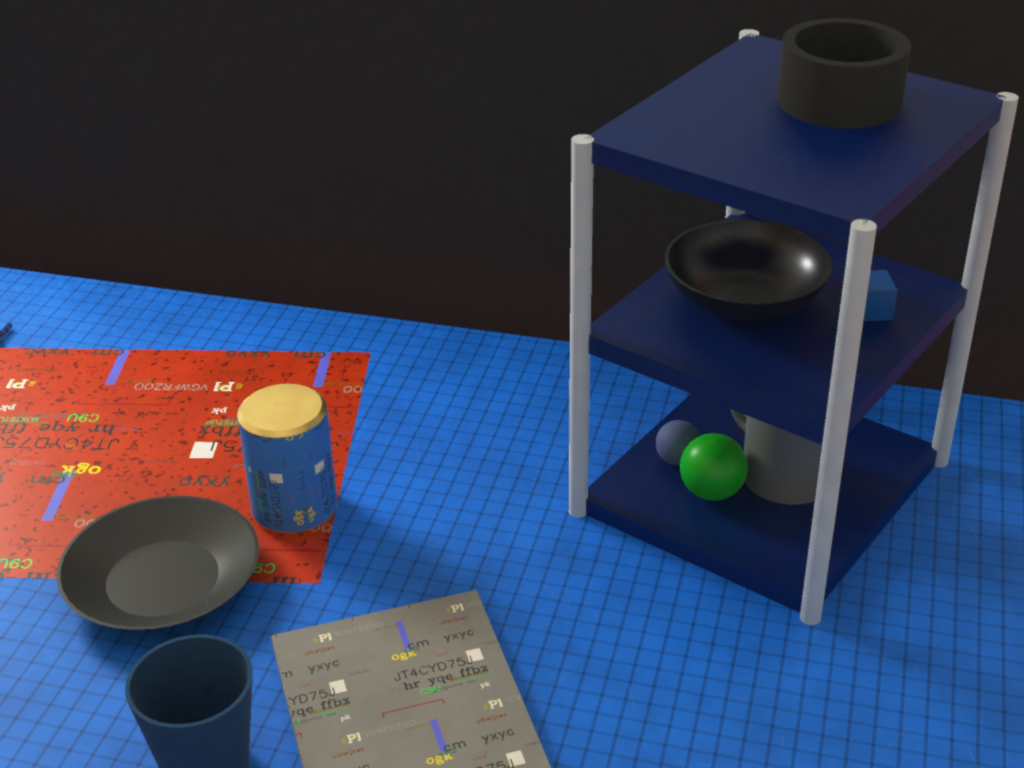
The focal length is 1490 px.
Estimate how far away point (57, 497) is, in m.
1.315
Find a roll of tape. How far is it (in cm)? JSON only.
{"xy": [839, 82], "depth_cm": 107.3}
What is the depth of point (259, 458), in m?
1.223
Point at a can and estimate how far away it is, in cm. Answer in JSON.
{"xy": [288, 458], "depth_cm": 121.9}
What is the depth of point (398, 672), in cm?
112.0
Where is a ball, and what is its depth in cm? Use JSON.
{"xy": [713, 466], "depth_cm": 123.4}
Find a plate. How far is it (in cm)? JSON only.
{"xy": [157, 562], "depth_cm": 123.6}
